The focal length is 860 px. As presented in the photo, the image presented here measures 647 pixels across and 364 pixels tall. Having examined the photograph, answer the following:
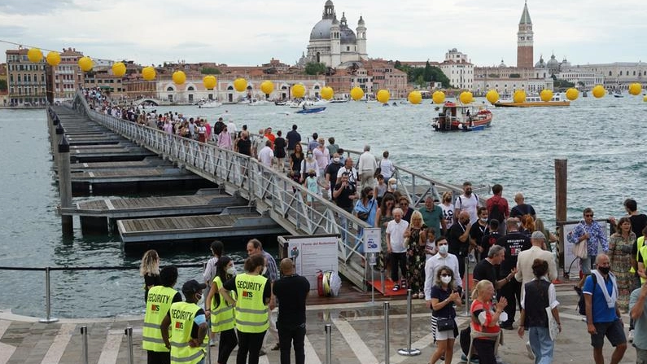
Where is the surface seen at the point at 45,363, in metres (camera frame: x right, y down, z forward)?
(-3.29, 2.14, 10.24)

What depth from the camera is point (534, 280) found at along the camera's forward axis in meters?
8.77

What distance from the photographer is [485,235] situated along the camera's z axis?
1239cm

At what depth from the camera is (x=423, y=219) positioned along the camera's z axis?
13282 mm

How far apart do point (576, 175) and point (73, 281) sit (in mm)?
36568

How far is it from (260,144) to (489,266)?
19199 millimetres

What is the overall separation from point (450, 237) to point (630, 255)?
8.41ft

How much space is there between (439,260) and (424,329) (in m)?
1.66

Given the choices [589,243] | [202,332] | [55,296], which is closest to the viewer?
[202,332]

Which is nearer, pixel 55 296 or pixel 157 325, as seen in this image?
pixel 157 325

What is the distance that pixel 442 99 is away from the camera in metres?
49.8

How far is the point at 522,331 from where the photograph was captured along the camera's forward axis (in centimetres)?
892

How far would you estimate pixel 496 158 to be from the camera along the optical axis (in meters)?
62.3

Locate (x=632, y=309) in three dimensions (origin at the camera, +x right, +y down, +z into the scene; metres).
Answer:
(2.98, 1.22, 8.26)

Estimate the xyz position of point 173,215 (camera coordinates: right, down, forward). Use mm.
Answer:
(-4427, 987, 25572)

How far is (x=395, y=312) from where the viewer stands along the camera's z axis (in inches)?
476

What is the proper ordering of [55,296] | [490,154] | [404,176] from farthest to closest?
1. [490,154]
2. [404,176]
3. [55,296]

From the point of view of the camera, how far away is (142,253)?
22842mm

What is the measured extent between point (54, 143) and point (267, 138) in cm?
3117

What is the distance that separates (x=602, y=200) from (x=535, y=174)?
11.4 meters

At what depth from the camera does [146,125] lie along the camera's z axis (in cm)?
4932

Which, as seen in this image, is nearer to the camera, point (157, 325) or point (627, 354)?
point (157, 325)

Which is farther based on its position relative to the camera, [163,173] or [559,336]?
[163,173]
